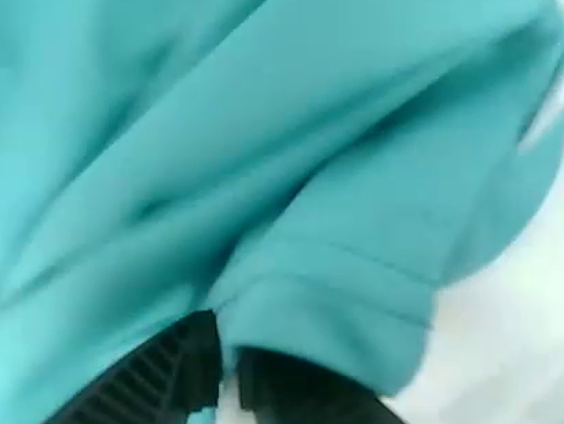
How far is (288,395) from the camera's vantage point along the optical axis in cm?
10.6

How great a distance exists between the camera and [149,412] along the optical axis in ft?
0.329

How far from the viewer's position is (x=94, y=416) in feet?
0.316

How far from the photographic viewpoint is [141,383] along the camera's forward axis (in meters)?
0.106
